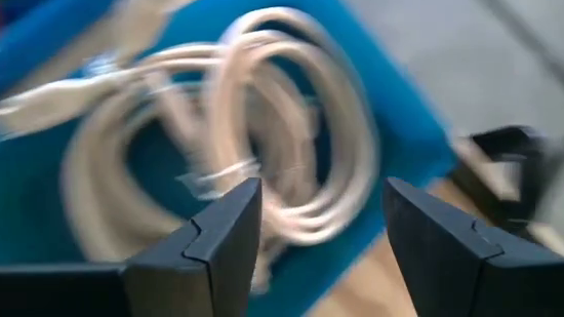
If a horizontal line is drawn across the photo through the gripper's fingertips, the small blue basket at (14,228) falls below it.
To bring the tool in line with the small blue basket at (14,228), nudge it left.
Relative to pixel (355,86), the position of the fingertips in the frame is lower.
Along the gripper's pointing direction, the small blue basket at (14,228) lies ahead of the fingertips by 68 millimeters.
